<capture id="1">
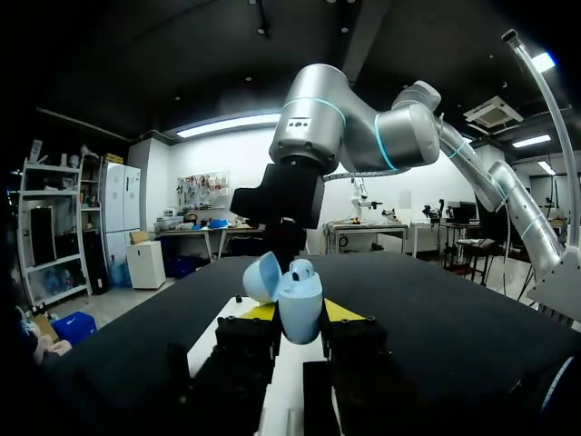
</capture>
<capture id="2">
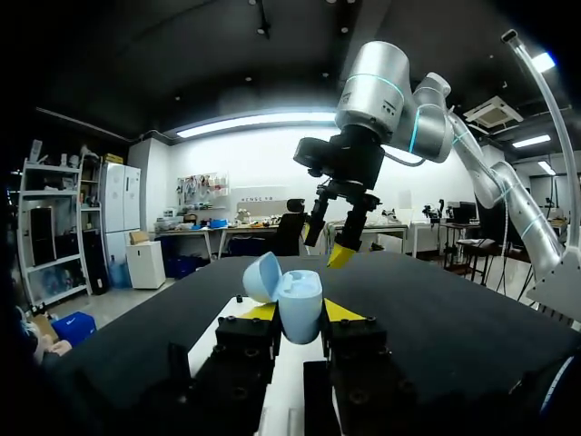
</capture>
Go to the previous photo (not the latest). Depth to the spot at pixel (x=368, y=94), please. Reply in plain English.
I'd estimate 8 ft.

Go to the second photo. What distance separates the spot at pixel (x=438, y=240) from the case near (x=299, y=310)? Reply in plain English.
It comes to 12 ft.

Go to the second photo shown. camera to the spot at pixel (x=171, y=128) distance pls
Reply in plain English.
Roughly 8 ft from the viewpoint.

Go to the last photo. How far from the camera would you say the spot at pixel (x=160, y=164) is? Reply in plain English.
I'd estimate 9 ft.

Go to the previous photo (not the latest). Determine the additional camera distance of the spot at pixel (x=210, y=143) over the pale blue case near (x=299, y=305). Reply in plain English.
The spot at pixel (x=210, y=143) is farther by 10 ft.

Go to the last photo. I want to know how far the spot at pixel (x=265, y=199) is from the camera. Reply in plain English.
Roughly 10 ft from the viewpoint.

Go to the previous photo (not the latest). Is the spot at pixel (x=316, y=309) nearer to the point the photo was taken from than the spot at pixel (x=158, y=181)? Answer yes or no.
yes

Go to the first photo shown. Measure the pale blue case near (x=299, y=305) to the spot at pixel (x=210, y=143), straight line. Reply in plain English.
They're about 13 ft apart.

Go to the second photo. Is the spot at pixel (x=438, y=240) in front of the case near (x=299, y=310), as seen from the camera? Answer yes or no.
no

